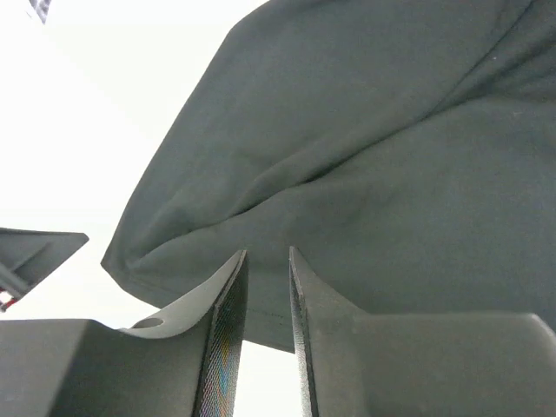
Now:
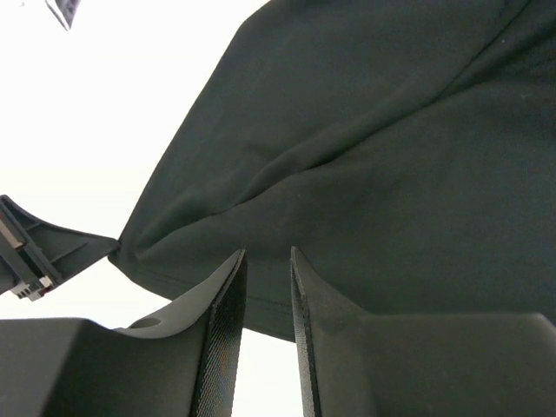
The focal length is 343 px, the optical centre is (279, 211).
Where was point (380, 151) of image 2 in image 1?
[375, 164]
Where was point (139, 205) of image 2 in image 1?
[128, 214]
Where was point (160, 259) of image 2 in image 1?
[152, 269]
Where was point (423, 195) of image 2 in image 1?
[418, 208]
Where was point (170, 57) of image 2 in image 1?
[155, 61]
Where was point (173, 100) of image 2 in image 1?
[160, 106]
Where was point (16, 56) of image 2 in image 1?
out of view
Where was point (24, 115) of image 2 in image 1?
out of view
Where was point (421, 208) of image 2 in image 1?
[417, 222]
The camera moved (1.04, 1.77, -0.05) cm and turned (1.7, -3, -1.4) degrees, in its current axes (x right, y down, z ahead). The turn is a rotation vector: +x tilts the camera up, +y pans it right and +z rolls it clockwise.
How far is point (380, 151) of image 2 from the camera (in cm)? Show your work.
In image 1: (375, 164)
Lens distortion: small
With the camera's turn undone = (375, 164) rotated by (-1.7, 3, 1.4) degrees = (395, 176)
Shift in y = 176 − 151 = 25 px
Pixels from centre = 176 − 211 = -35 px
Depth = (focal length × move down − pixels from centre × move ahead) ÷ shift = (343 × 1.77 − (-35) × (-0.05)) ÷ 25 = (607.11 − 1.75) ÷ 25 = 605.36 ÷ 25 = 24.2 cm
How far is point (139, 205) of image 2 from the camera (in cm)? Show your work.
In image 1: (128, 214)
Lens distortion: small
With the camera's turn undone = (128, 214) rotated by (-1.7, 3, 1.4) degrees = (149, 221)
Shift in y = 221 − 205 = 16 px
Pixels from centre = 221 − 211 = 10 px
Depth = (focal length × move down − pixels from centre × move ahead) ÷ shift = (343 × 1.77 − 10 × (-0.05)) ÷ 16 = (607.11 − (-0.5)) ÷ 16 = 607.61 ÷ 16 = 38.0 cm
